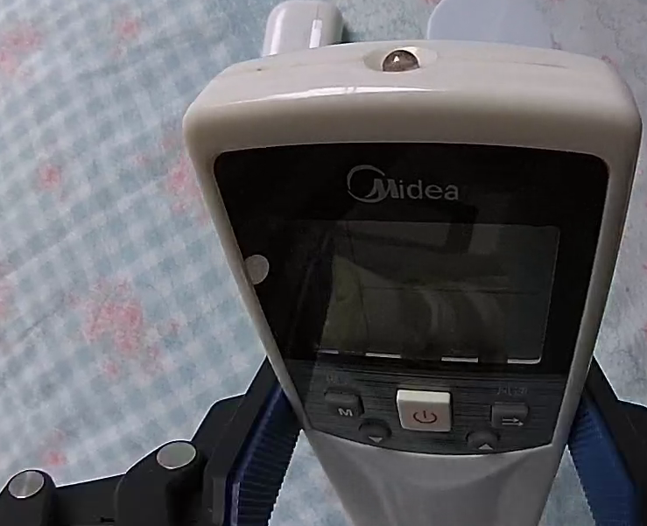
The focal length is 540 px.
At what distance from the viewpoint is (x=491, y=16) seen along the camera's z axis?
0.253 meters

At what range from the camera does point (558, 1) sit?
0.944 feet

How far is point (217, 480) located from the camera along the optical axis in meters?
0.078

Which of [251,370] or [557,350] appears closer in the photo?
[557,350]

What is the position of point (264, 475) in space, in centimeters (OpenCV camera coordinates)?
(-1.2, 3.8, 9.1)

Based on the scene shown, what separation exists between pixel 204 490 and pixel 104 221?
0.246 meters

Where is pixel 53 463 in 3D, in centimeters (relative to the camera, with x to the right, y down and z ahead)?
(-16.8, 12.1, 28.3)

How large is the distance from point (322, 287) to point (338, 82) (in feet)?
0.104

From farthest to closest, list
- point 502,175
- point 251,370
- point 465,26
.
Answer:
point 251,370 > point 465,26 > point 502,175

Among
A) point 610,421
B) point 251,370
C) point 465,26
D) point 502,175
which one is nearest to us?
point 502,175

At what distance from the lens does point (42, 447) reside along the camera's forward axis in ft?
0.931

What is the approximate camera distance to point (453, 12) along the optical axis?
253 mm

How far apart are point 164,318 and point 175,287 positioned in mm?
18

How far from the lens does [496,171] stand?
0.060 m

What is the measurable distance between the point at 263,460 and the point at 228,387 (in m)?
0.196

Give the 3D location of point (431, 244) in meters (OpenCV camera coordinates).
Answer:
(0.014, -0.002, 0.071)

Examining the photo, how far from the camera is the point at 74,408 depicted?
0.285 metres

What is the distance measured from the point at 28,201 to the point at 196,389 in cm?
15.2

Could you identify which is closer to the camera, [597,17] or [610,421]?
[610,421]

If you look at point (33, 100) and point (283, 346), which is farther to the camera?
point (33, 100)

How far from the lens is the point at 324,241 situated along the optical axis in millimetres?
74

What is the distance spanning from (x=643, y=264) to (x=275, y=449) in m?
0.264

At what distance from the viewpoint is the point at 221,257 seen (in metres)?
0.288
